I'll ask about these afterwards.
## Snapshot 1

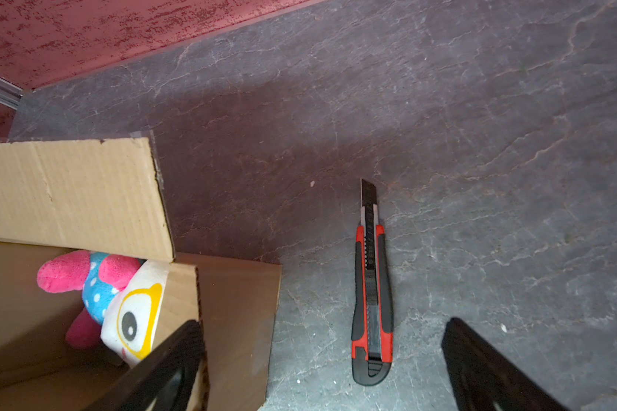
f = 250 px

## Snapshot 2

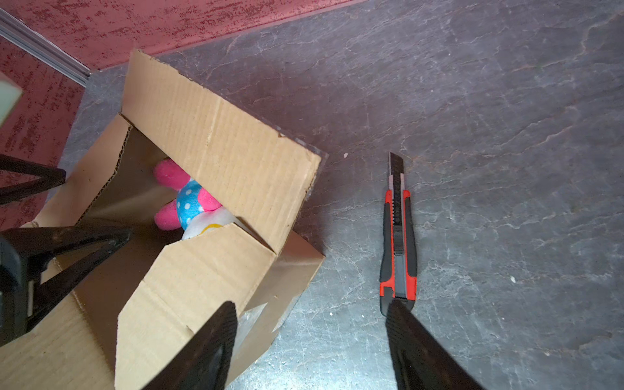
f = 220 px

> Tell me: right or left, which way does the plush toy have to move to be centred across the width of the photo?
right
